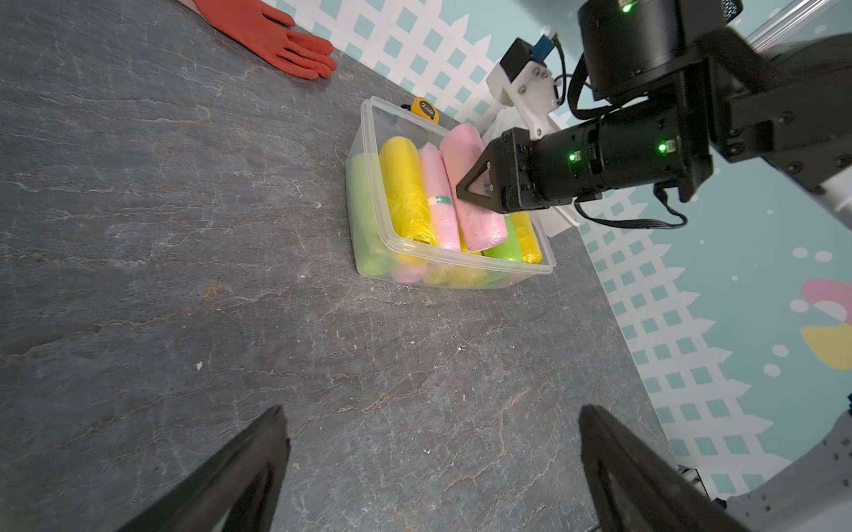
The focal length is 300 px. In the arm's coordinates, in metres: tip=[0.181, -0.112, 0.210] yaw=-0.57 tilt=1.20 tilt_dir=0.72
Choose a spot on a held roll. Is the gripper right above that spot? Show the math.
Held roll: at (460, 152)
Spot straight below the gripper: (281, 466)
Offset right in the picture ≈ 0.093 m
Offset up in the picture ≈ 0.291 m
Picture right, in the arm's axes = (cos(yaw), sin(yaw)) = (cos(-0.57), sin(-0.57)) = (0.842, -0.540)
Picture up, in the arm's axes = (-sin(yaw), cos(yaw)) = (0.540, 0.842)
Move = offset right × picture right + offset up × picture up = 0.093 × (0.842, -0.540) + 0.291 × (0.540, 0.842) = (0.235, 0.195) m
New position = tip + move = (0.181, -0.112) + (0.235, 0.195) = (0.416, 0.083) m
Distance to move = √(0.235² + 0.195²) = 0.305 m
Lined up (within 0.02 m)? 0.305 ≥ 0.02, so no
